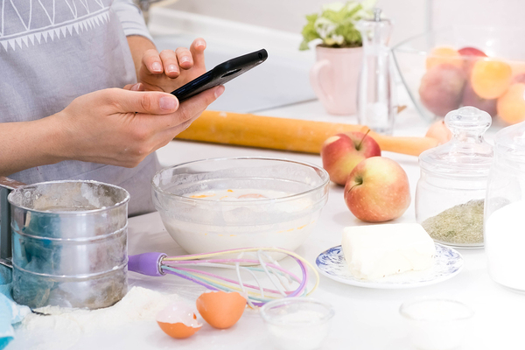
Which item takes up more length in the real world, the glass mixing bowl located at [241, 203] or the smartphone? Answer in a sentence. I think the glass mixing bowl.
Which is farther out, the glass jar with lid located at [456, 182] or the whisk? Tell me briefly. The glass jar with lid, by depth.
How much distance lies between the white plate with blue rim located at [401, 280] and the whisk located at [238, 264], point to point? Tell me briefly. 186 mm or so.
